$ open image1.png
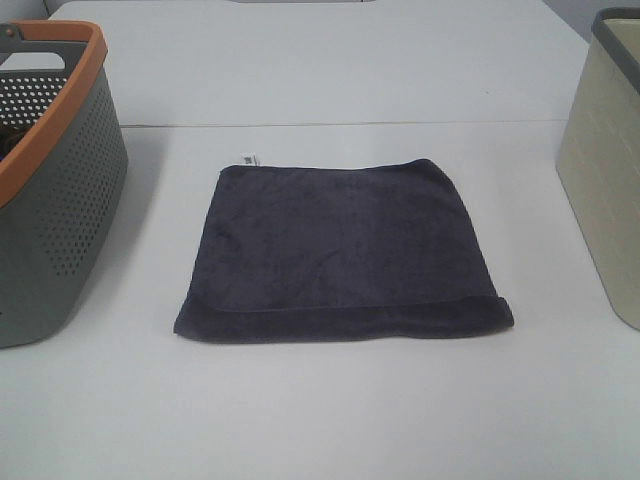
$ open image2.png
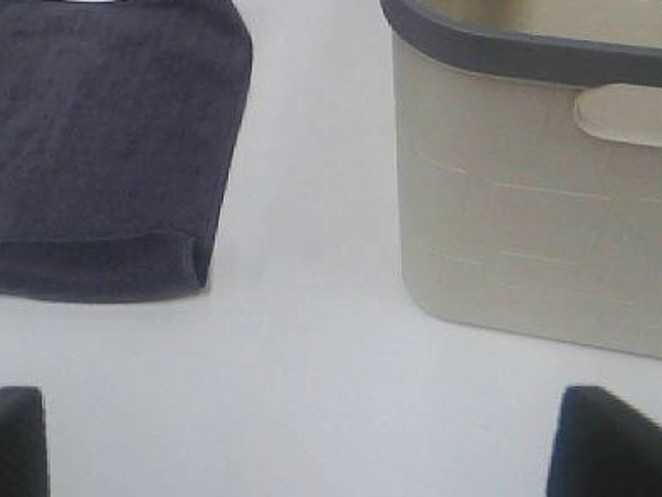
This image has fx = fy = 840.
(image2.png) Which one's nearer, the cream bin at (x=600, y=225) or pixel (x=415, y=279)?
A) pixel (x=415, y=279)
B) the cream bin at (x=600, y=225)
B
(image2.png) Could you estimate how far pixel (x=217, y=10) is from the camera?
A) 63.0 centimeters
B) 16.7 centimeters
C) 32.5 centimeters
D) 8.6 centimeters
A
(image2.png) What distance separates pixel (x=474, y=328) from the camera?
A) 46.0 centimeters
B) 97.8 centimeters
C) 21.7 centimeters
A
